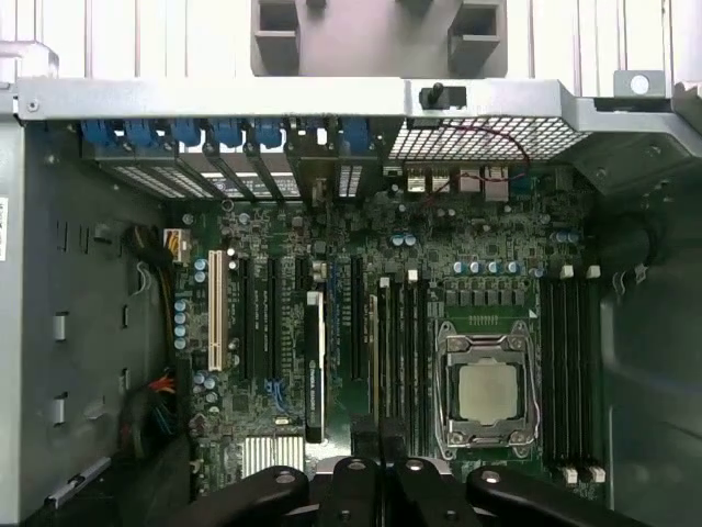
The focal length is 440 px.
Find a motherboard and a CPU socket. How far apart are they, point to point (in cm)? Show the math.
Motherboard: at (494, 288), depth ≈ 32.9 cm
CPU socket: at (488, 391), depth ≈ 31.9 cm
Difference in the image plane ≈ 7.6 cm
Depth difference = 32.9 - 31.9 = 1.0 cm
Distance = √(difference in the image plane² + depth difference²) = √(7.6² + 1.0²) = 7.7 cm
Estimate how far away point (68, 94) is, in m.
0.173
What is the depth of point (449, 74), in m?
0.349
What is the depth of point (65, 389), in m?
0.204
